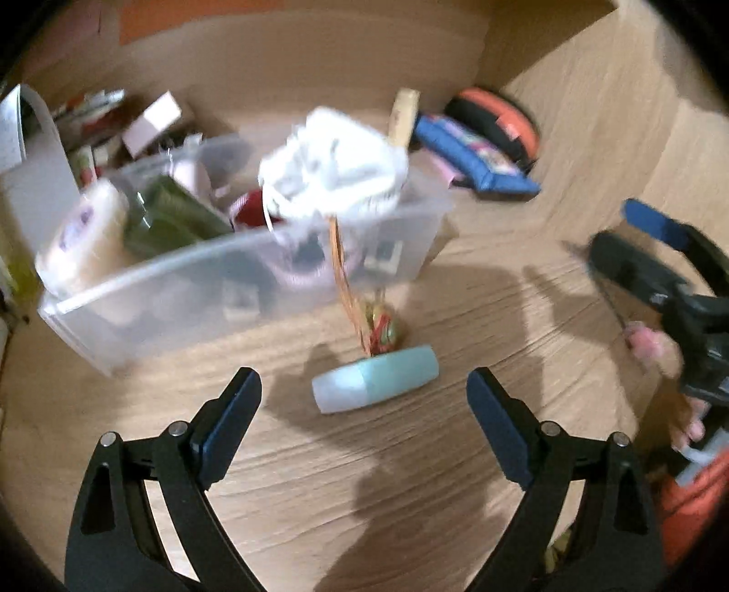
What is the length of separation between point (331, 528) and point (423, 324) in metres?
0.144

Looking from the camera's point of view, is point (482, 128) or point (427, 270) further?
point (482, 128)

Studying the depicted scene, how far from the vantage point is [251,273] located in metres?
0.136

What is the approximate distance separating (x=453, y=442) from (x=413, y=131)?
0.383m

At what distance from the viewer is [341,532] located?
0.337 ft

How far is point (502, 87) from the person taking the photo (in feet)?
0.991

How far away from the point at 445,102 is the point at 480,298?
353mm

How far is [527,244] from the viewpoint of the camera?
0.280 meters

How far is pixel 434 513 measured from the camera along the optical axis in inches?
4.42

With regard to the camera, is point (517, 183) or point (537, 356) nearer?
point (537, 356)

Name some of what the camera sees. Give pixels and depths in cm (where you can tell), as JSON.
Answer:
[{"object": "white crumpled bag", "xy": [333, 164], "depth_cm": 13.8}, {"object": "clear plastic bin", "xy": [182, 296]}, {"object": "orange cord", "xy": [344, 284]}, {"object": "tape roll", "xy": [82, 232]}, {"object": "pale teal tube", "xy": [378, 380], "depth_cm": 14.4}, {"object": "green bottle", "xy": [169, 218], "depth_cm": 9.3}]

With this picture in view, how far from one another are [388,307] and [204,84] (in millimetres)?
341

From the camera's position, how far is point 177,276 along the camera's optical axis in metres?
0.111

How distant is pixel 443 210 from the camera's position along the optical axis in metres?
0.164

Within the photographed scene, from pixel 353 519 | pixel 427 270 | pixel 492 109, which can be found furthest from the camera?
pixel 492 109

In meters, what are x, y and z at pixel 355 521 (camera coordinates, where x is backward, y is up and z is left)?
(-0.108, -0.115, 0.005)

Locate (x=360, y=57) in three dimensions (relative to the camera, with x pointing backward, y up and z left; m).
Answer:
(-0.275, 0.317, 0.005)

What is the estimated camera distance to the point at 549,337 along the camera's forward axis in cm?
19.9
